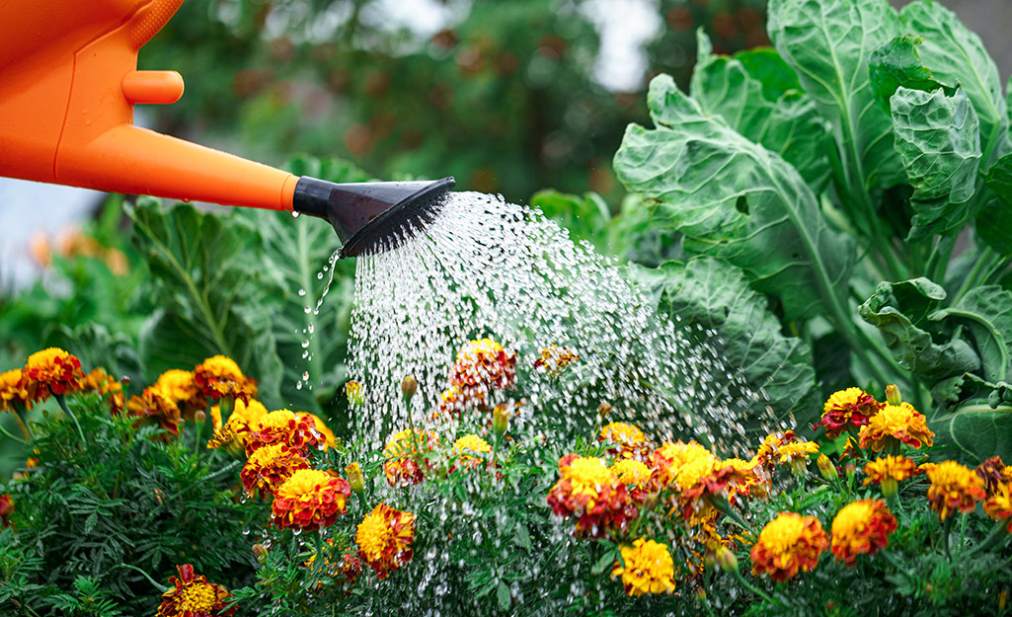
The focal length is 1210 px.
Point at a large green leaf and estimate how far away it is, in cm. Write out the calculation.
Position in the image: (299, 275)
Endpoints: (301, 158), (310, 411)
Size in the image = √((310 - 301)² + (411 - 158)²) = 253 px
Real size ≈ 23.3 cm
Distance from the camera = focal length × real size / size in the image = 1210 × 23.3 / 253 = 111.4 cm
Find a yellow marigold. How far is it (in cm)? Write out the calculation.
Position in the image: (310, 500)
Endpoints: (272, 512), (350, 487)
Size in the image = √((350 - 272)² + (512 - 487)²) = 82 px
Real size ≈ 4.6 cm
Distance from the camera = focal length × real size / size in the image = 1210 × 4.6 / 82 = 67.9 cm
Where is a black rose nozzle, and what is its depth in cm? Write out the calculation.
Position in the image: (371, 210)
Endpoints: (292, 208), (438, 208)
Size in the image = 438 - 292 = 146 px
Real size ≈ 9.0 cm
Distance from the camera = focal length × real size / size in the image = 1210 × 9.0 / 146 = 74.6 cm
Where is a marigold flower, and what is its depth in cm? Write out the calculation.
Position in the image: (591, 496)
Endpoints: (559, 466), (624, 527)
Size in the image = √((624 - 559)² + (527 - 466)²) = 89 px
Real size ≈ 4.7 cm
Distance from the camera = focal length × real size / size in the image = 1210 × 4.7 / 89 = 63.9 cm
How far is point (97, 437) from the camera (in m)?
0.782
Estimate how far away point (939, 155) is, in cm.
81.2
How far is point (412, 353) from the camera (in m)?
0.838
